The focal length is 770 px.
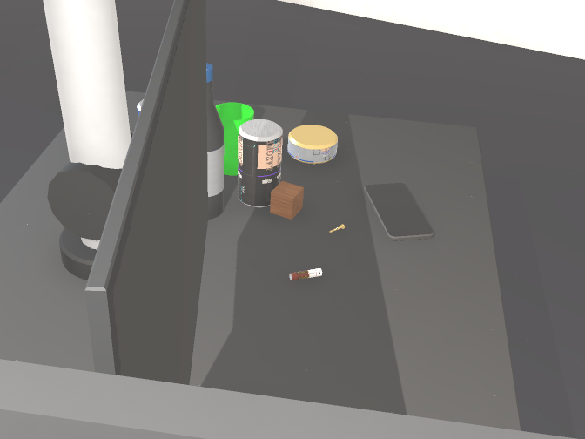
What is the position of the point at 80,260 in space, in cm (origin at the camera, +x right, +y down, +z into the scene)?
(-27.6, 5.4, 100.0)

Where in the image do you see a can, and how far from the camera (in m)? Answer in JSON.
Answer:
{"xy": [312, 144], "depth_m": 1.291}

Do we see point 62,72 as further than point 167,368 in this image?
Yes

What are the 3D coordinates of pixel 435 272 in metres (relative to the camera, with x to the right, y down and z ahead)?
(0.199, 0.073, 1.073)

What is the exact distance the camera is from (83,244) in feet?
3.365

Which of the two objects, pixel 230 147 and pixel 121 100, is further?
pixel 230 147

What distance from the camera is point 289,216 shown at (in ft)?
3.813

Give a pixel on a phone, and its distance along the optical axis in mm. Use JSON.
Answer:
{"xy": [398, 212], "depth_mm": 1181}

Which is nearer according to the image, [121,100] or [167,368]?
[167,368]

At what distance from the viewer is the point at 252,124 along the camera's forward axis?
115.1cm

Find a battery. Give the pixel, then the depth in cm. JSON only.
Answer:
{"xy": [305, 274], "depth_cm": 104.0}

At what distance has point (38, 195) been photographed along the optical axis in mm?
1182

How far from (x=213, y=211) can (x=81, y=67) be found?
1.115 feet

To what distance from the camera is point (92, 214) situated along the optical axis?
96.4cm

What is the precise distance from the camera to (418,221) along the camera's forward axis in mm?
1161

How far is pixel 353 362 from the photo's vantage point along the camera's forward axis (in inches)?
36.12

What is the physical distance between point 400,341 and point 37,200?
1.942 feet

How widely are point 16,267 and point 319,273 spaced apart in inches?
16.02

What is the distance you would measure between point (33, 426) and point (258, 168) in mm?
918

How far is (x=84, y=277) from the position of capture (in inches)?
39.79
